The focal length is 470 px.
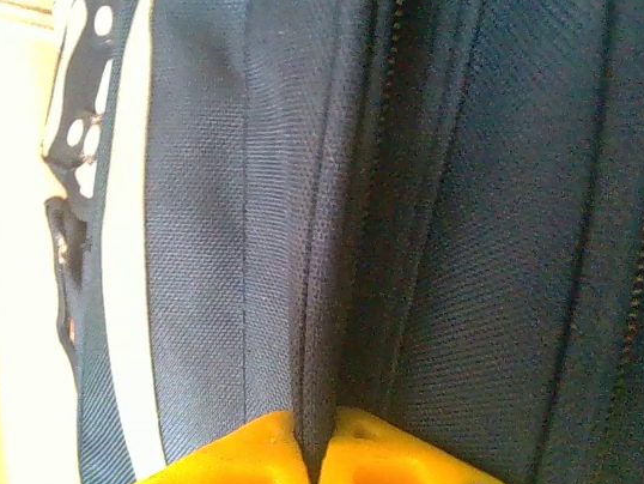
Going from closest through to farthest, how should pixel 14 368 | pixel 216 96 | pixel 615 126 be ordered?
pixel 615 126
pixel 216 96
pixel 14 368

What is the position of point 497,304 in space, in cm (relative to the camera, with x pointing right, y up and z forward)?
(2.6, -0.9, 7.0)

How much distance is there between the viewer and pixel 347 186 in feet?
0.231

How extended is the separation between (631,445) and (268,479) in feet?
0.164

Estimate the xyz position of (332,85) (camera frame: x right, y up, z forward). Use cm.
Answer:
(0.1, 2.3, 7.0)

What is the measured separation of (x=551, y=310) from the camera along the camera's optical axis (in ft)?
0.218

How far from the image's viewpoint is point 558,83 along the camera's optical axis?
0.065 m

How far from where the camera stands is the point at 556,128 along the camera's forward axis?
0.214 ft

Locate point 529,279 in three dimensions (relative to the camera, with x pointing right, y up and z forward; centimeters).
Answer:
(2.9, -0.5, 6.8)

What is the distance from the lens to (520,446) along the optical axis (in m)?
0.069

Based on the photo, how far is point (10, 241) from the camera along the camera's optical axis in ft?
1.903

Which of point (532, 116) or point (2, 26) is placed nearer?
point (532, 116)

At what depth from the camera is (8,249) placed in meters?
0.578

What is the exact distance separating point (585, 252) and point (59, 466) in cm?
70.5

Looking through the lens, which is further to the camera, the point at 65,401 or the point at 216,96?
the point at 65,401

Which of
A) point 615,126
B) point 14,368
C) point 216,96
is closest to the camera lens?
point 615,126

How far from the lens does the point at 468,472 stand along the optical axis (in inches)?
2.58

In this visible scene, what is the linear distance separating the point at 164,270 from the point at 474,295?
0.068m

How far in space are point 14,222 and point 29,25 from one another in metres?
0.260

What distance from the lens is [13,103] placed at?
601 millimetres

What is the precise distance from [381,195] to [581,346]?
0.035m

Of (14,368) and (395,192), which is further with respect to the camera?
(14,368)
